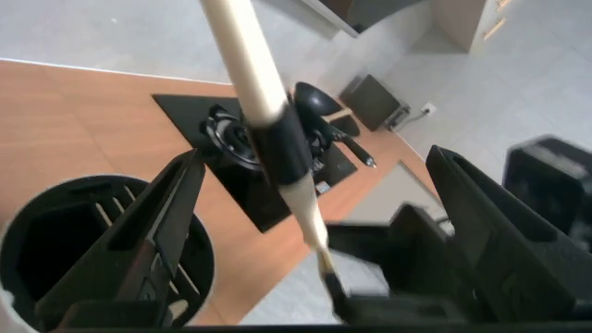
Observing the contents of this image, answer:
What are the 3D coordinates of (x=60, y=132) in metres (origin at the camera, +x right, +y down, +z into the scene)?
(-0.369, -0.058, 0.466)

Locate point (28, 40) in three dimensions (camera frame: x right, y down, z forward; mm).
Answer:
(-458, -223, 507)

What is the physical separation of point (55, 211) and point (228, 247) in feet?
1.193

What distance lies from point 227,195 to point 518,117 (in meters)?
1.596

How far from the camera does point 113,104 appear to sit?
1.931ft

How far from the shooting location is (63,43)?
529 mm

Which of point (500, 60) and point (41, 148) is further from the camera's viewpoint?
point (500, 60)

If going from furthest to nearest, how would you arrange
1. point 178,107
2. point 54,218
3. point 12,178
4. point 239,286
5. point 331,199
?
point 331,199 > point 178,107 > point 239,286 > point 12,178 > point 54,218

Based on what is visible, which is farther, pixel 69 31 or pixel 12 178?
pixel 69 31

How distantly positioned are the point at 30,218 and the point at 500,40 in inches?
75.13

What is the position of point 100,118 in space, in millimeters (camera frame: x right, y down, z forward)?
(-354, -93, 541)

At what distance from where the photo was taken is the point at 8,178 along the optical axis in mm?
372

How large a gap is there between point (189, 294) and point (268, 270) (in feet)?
1.183

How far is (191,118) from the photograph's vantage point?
73.6cm

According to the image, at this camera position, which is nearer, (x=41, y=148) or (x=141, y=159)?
(x=41, y=148)

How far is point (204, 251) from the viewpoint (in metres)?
0.258

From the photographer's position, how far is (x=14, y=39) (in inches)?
19.76

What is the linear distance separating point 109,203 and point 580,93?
1872 mm

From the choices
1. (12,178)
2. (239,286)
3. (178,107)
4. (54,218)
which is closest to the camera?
(54,218)

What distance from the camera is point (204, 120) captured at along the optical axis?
76.8 centimetres

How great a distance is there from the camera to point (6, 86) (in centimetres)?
45.5

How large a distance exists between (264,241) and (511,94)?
1.565 meters

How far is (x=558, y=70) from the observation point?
1379 millimetres
